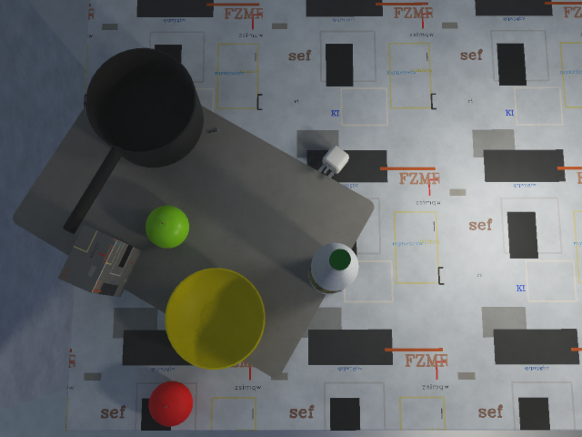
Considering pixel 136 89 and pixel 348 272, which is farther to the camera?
pixel 136 89

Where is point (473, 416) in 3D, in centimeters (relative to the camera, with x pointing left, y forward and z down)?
(-33.5, 112.0, 36.4)

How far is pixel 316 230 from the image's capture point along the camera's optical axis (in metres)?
1.177

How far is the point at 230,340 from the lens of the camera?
3.733ft

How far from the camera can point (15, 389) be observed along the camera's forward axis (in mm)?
1525

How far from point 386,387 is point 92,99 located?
0.762 metres

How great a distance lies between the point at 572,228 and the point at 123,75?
0.919 metres

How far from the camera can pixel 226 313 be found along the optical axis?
3.766 feet

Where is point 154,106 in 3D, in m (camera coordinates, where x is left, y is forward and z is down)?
(0.273, 1.215, -0.222)

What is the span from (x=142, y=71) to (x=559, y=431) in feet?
5.342

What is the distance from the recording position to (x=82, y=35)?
211.1 cm

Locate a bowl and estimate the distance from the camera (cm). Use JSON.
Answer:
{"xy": [215, 319], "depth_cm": 114.6}

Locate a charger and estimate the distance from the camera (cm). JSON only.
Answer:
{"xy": [334, 160], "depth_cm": 115.6}

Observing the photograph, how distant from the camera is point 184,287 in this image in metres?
1.114

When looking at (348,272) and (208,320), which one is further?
(208,320)

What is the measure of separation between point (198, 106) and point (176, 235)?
245mm

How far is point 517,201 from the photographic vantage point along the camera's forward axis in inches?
46.66

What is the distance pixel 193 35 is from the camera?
4.081 feet

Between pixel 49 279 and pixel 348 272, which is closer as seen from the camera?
pixel 348 272
